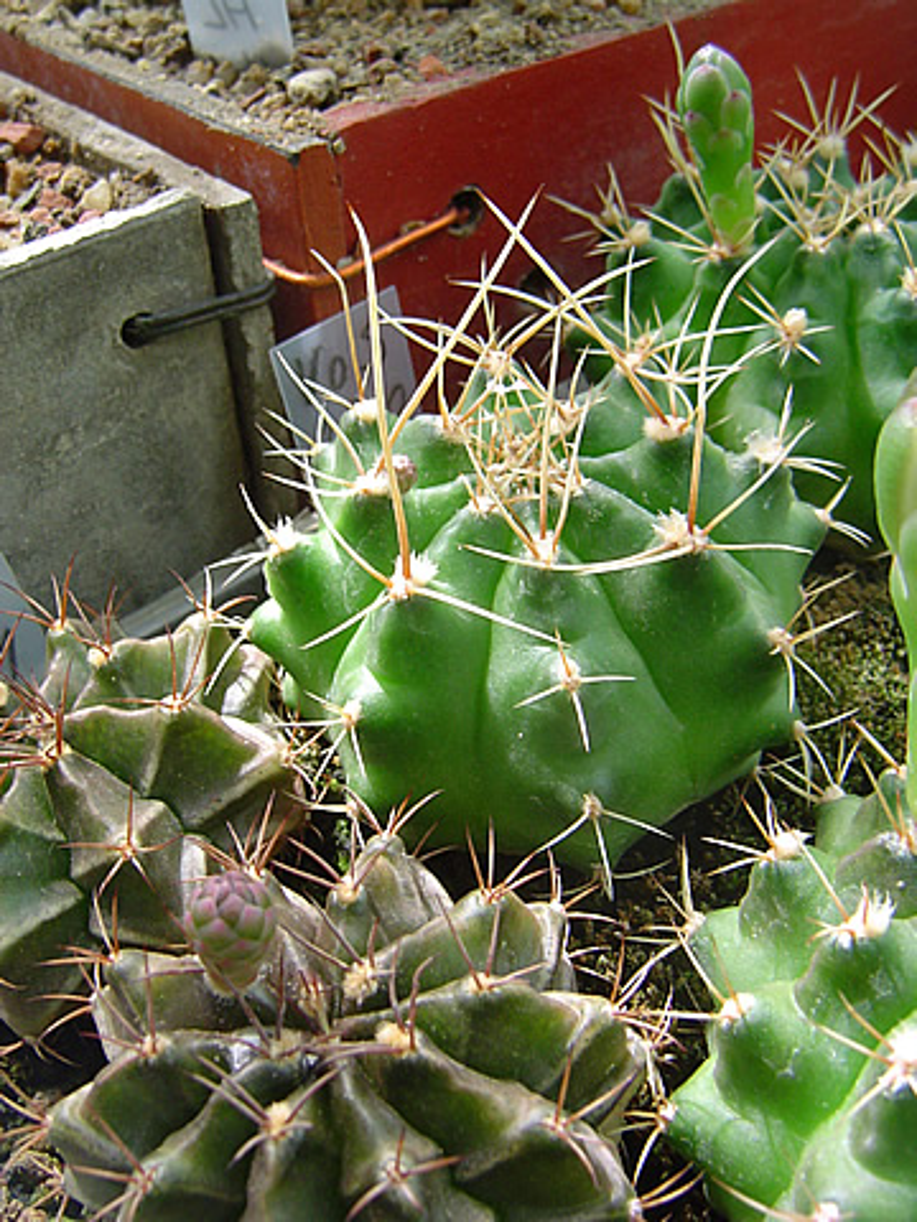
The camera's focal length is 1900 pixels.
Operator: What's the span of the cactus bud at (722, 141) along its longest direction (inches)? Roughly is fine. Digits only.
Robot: 1
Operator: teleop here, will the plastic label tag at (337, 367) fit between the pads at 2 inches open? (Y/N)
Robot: Y
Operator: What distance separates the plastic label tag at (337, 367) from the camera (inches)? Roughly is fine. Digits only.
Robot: 10
